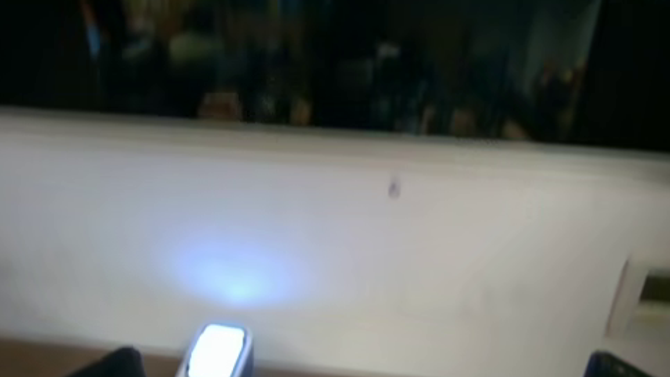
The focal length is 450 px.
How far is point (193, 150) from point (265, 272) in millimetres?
216

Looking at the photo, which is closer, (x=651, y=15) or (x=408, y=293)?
(x=651, y=15)

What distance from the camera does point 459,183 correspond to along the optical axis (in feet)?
2.036

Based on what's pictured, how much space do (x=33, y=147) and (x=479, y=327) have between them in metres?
0.737

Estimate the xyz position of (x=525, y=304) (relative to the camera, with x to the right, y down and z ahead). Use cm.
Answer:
(29.2, 17.7, 66.4)

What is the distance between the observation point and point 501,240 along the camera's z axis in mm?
637

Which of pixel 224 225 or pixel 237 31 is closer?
pixel 237 31

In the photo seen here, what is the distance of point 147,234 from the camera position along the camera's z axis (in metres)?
0.726

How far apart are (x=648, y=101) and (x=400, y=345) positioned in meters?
0.510

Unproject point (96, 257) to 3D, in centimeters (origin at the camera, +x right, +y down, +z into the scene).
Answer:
(-39.0, 11.4, 75.6)

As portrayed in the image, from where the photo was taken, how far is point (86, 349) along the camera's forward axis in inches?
31.35

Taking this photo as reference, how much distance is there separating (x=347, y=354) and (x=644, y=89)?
592mm

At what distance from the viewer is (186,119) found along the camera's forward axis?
696 mm

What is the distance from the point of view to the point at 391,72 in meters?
0.626

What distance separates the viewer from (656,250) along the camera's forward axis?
1.985ft

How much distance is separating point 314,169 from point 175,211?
0.756 ft

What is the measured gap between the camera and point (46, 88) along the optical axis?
71.4 centimetres

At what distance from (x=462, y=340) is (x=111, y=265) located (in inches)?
23.07

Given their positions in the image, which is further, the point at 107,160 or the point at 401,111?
the point at 107,160

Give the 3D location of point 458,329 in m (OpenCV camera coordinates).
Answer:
(0.197, 0.224, 0.696)

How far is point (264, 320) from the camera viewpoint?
0.746 metres
